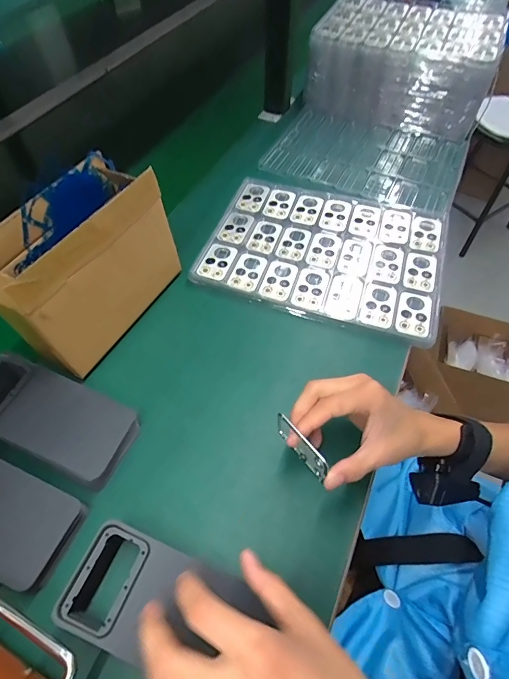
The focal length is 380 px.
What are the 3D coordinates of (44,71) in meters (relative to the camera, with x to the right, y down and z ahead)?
(-0.992, -1.268, 1.781)

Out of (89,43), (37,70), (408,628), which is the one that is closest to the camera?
(408,628)

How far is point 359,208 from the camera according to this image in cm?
56.2

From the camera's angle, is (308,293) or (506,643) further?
(308,293)

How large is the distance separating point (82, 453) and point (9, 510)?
72 mm

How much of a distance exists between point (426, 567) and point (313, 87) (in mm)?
775

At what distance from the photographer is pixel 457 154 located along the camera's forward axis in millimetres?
705

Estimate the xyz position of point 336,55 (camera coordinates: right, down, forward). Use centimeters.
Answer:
(13.8, -48.0, 63.7)

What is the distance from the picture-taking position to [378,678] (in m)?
0.40

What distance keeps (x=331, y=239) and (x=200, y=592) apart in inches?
17.67

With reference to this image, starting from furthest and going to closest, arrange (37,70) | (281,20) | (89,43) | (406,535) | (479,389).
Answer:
(37,70) > (89,43) > (479,389) > (281,20) > (406,535)

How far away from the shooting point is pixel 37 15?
5.226 ft

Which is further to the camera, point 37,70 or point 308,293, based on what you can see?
point 37,70

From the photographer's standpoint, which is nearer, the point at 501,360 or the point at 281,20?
the point at 281,20

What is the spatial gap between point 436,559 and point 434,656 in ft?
0.30

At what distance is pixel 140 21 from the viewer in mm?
1443

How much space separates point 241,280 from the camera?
1.625 ft

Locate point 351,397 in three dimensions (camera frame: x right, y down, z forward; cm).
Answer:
(8.3, 4.9, 32.1)

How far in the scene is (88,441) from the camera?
365mm

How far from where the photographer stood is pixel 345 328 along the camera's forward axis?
0.47 m

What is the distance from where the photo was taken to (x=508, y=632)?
269 millimetres

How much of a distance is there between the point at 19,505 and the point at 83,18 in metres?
1.90

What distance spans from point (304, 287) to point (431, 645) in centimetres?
41.2
